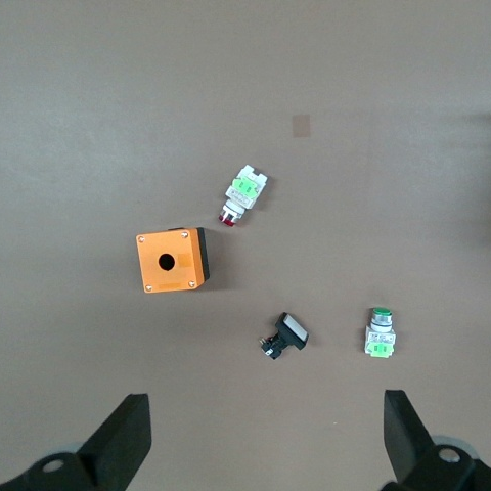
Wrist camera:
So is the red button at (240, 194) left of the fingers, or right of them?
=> left
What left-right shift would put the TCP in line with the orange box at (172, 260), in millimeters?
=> 153 millimeters left
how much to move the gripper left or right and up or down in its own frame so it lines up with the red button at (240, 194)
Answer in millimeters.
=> 62 millimeters left, 103 millimeters up
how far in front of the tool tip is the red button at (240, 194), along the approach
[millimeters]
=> 376 millimeters
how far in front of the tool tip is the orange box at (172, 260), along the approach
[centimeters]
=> 36.7 centimeters
